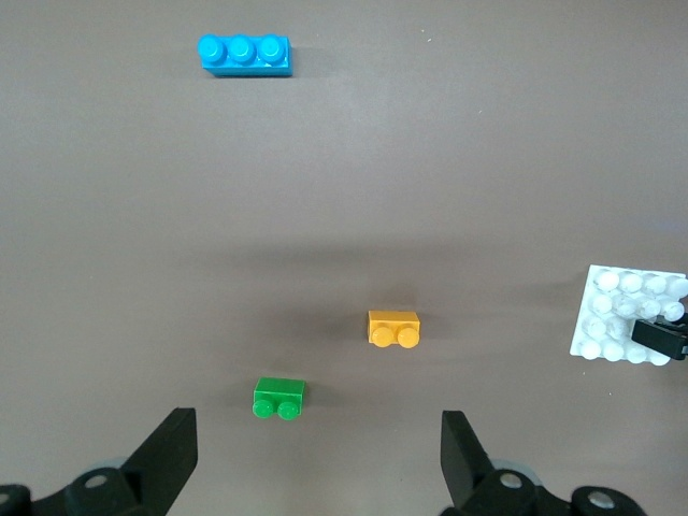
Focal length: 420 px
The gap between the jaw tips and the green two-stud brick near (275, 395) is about 401 millimeters.
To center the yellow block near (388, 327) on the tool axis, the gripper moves 61 millimeters right and 49 millimeters down.
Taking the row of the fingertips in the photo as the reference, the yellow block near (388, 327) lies above it.
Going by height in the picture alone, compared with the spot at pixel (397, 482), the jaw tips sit higher.
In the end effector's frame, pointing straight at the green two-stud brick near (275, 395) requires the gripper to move down.
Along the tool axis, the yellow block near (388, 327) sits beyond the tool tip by 350 millimeters.
